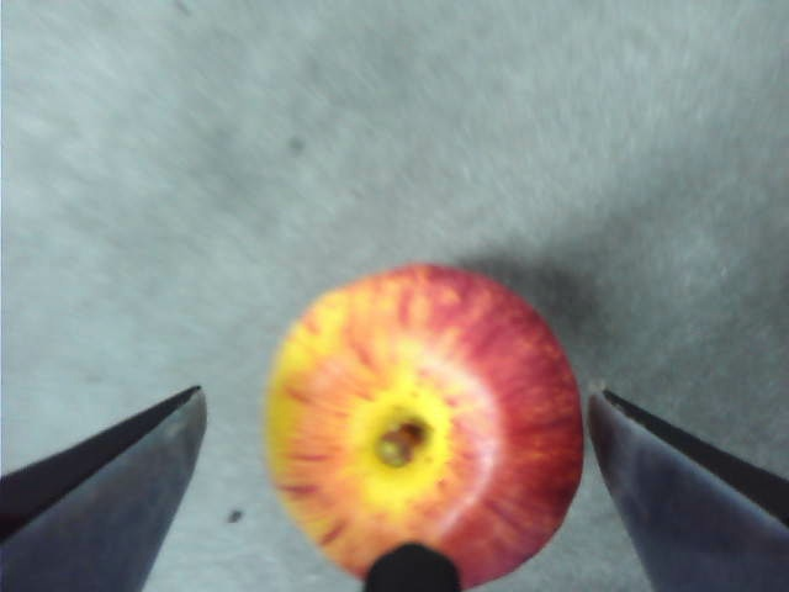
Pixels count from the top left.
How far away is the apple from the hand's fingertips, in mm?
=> 35 mm
